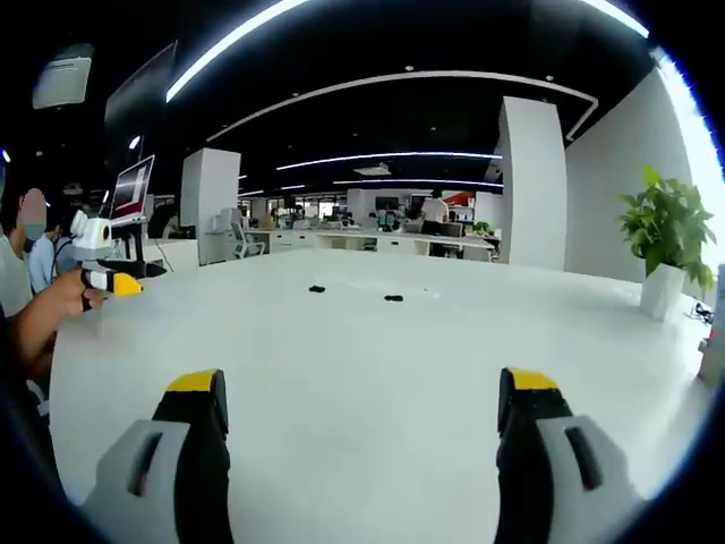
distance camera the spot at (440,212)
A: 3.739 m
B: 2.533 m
A: 3.739 m
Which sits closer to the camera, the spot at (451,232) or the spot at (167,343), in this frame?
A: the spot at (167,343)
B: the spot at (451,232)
A: the spot at (167,343)
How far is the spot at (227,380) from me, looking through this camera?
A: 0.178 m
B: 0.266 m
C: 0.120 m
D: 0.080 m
A: 0.178 m
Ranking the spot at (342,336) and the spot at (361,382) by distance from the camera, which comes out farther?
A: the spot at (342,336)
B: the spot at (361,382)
A: the spot at (342,336)
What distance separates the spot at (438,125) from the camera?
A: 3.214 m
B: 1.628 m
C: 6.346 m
A: 3.214 m
